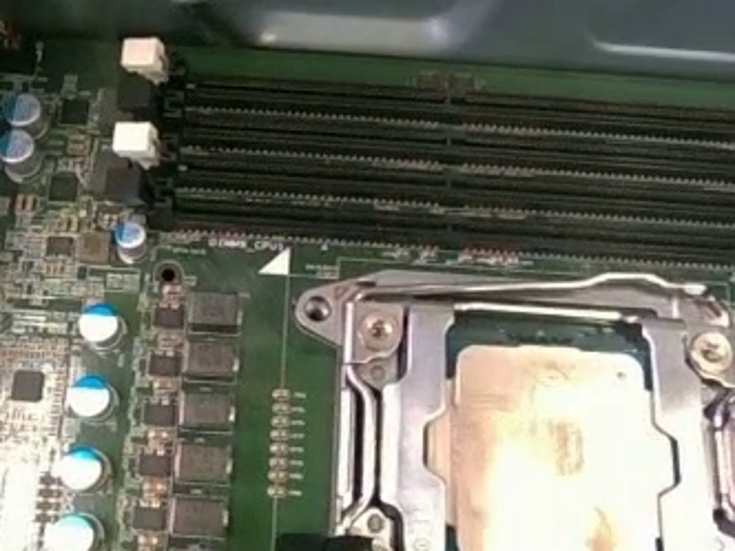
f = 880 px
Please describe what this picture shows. The picture shows a close view of a green circuit board with a processor held in a metal frame, a row of long black memory slots, and various small electronic components.
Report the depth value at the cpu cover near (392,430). Depth: 178 mm.
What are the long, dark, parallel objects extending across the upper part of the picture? They are black memory module slots on the circuit board.
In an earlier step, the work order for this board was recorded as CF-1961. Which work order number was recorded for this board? CF-1961
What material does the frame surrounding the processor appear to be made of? The frame appears to be made of silver-coloured metal.
